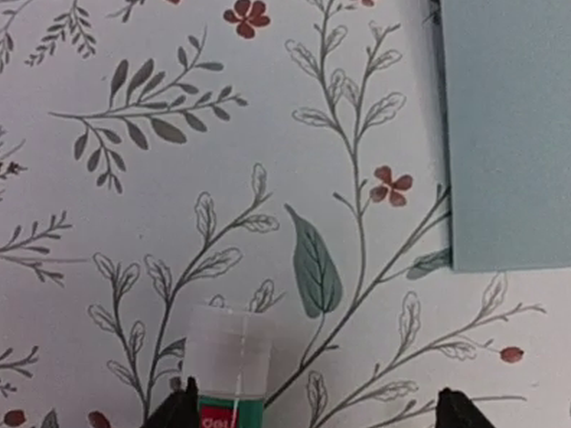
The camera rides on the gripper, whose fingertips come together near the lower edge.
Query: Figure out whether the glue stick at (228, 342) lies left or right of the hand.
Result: Left, judging by the image.
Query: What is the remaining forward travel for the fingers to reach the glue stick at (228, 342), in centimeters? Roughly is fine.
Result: 3 centimeters from the fingertips.
